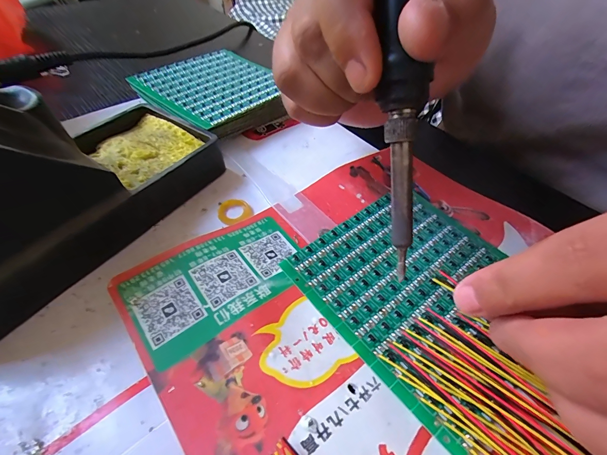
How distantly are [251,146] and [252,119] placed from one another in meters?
0.021

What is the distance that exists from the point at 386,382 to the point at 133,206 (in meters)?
0.141

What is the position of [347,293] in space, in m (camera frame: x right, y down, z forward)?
(0.020, 0.030, 0.146)

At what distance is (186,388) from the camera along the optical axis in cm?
12.0

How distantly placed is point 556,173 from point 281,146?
0.198 meters

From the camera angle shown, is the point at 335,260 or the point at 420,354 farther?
the point at 335,260

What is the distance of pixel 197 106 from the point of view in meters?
0.221

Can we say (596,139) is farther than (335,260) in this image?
Yes

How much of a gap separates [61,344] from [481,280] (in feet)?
0.545

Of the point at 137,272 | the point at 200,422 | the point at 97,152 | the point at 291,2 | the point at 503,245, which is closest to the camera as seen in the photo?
the point at 200,422

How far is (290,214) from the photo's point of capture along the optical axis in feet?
0.594

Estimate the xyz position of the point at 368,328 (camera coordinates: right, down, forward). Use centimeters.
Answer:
(2.8, 4.3, 13.6)

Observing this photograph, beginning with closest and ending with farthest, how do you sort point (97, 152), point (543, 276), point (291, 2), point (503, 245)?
point (543, 276) → point (503, 245) → point (97, 152) → point (291, 2)

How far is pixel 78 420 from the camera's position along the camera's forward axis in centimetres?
11.4

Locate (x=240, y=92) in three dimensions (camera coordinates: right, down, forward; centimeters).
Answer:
(-4.7, -10.1, 23.7)

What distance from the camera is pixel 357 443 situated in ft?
0.355

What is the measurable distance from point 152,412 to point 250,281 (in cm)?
6.0

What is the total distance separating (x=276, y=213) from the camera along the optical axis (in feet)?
0.592

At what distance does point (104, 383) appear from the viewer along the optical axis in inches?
4.78

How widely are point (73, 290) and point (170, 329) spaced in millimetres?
56

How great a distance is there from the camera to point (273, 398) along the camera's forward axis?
0.118 m

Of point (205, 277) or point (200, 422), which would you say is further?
point (205, 277)

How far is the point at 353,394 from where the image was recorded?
0.391ft
